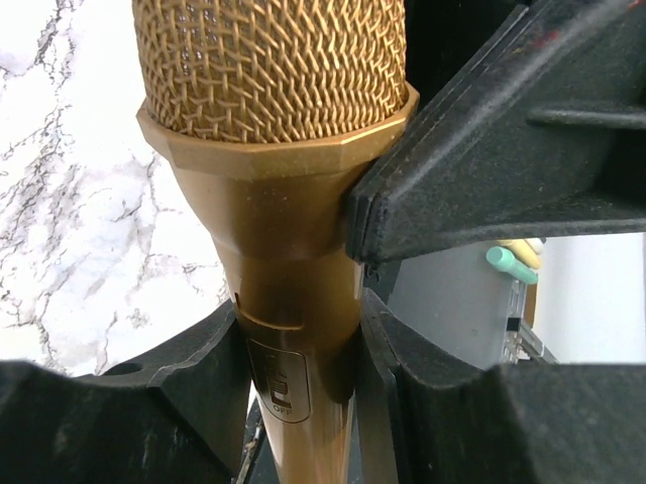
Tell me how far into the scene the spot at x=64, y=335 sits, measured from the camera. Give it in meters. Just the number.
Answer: 0.285
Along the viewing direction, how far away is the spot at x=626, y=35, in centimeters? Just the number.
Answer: 6.7
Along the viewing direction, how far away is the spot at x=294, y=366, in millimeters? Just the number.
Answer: 110
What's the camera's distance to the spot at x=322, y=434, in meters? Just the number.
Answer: 0.133
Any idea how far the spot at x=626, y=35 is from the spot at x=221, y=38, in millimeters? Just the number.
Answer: 68
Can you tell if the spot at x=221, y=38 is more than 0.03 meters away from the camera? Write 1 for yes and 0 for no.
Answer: 1
